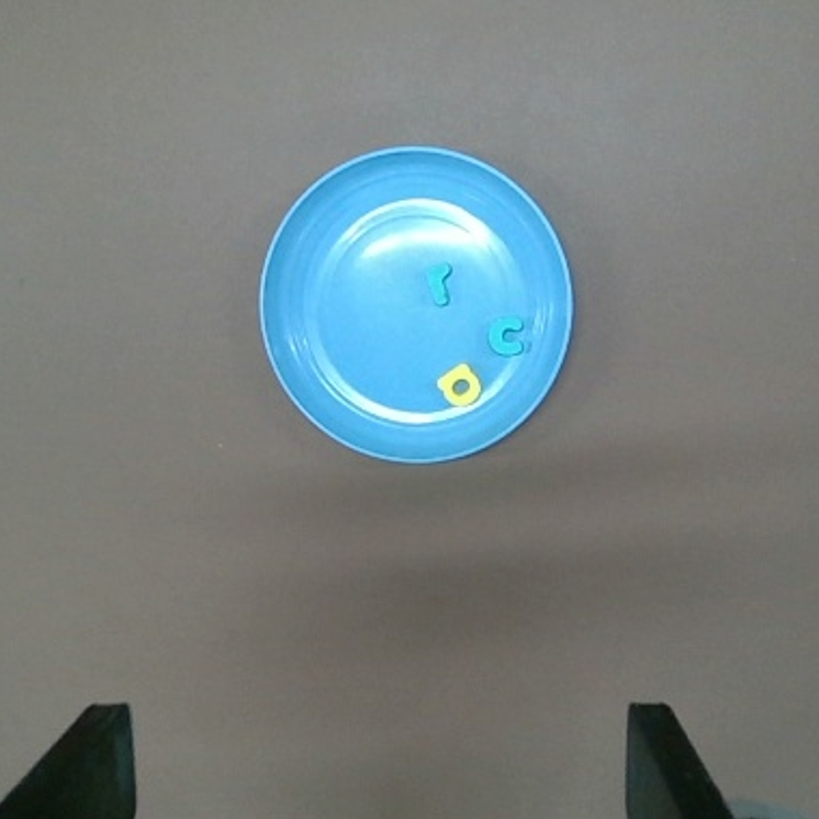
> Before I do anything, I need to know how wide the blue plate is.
19.7 centimeters.
